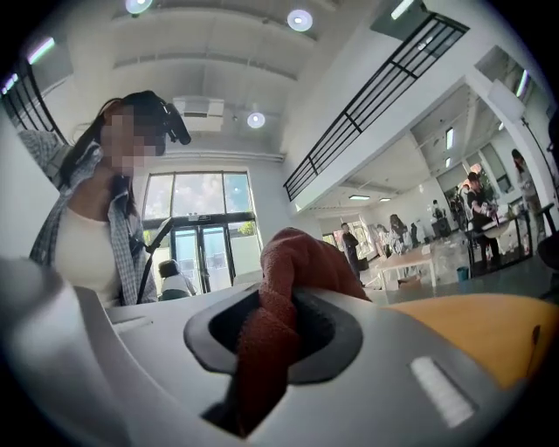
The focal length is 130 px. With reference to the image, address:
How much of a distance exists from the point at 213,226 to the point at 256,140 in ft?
12.80

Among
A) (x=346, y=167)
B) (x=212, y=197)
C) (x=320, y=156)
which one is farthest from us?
(x=212, y=197)

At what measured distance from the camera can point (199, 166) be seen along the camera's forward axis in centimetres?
403.0

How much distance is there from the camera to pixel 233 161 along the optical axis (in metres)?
4.51

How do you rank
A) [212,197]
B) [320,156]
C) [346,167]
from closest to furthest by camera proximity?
1. [346,167]
2. [320,156]
3. [212,197]

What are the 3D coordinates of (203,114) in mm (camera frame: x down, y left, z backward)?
(-2651, 1844, -2574)

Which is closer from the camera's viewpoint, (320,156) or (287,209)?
(320,156)

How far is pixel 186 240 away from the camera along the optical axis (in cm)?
339.7

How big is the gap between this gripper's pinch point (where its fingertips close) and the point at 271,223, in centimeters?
412.1

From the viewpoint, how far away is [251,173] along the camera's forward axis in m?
4.61

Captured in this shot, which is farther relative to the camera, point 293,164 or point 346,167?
point 293,164

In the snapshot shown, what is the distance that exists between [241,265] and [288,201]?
2.72m

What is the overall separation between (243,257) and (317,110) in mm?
4738

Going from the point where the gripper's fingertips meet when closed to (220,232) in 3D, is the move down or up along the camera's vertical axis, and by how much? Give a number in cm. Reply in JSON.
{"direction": "down", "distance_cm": 35.2}

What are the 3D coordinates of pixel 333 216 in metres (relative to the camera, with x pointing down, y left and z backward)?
(-0.104, -2.512, -5.613)

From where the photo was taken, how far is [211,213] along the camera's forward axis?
3.91 metres

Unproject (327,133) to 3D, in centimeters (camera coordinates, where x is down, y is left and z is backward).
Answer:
(-213.2, -124.3, -281.4)

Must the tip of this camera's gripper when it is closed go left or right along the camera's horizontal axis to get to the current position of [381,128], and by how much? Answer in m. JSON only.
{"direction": "right", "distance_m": 1.775}

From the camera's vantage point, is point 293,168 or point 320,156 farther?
point 293,168

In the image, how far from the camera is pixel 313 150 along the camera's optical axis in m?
3.36

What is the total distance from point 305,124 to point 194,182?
409.1 cm

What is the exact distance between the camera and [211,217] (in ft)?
12.59

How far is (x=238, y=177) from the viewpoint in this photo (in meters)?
4.68

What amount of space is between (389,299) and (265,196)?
4.23 meters

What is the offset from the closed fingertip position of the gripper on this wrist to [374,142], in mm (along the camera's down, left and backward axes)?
(-1396, -1714, -1706)

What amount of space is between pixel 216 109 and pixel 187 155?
1.84 metres

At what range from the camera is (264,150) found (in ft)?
16.18
